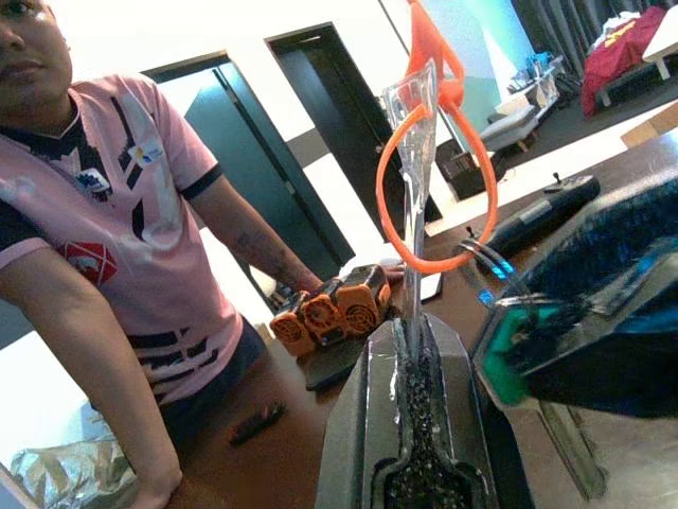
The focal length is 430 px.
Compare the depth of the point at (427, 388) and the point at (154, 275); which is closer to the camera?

the point at (427, 388)

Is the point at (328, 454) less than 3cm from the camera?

no

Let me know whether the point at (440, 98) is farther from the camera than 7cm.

yes

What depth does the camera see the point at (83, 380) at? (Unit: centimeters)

about 55.2cm

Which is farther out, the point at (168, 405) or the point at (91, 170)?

the point at (168, 405)

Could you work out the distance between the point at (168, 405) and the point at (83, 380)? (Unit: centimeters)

about 28.7cm

